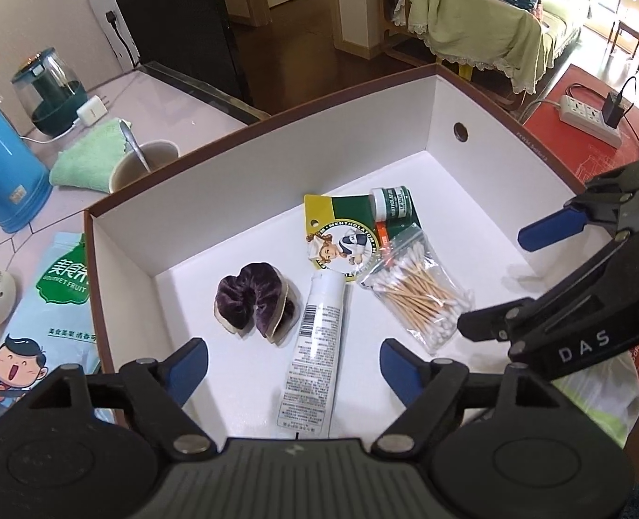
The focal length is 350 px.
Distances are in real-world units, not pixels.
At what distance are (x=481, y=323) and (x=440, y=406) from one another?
10.2 centimetres

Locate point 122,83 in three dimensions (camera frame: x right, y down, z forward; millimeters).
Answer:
(-397, -365, 565)

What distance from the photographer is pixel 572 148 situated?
0.497 metres

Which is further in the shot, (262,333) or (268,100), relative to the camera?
(268,100)

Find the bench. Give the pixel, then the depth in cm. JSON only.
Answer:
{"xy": [189, 103], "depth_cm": 48.4}

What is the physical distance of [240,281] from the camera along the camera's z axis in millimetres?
273

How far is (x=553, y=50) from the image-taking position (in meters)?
1.349

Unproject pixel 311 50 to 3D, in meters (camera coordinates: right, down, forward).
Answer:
(-0.033, -1.338, 1.939)

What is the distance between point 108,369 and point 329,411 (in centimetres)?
15.9

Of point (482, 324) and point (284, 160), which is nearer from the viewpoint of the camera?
point (482, 324)

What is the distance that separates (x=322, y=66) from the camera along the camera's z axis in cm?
182.7

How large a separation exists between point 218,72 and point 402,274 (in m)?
0.928

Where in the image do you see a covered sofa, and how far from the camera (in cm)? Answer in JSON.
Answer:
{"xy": [488, 24], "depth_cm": 119.1}

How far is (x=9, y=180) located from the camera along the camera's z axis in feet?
1.121

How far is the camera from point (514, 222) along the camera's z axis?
0.294m

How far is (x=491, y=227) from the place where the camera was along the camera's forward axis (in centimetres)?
32.1

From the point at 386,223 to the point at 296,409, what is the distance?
0.611 ft

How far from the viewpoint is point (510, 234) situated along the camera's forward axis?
0.306 m

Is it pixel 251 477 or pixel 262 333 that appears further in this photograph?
pixel 262 333
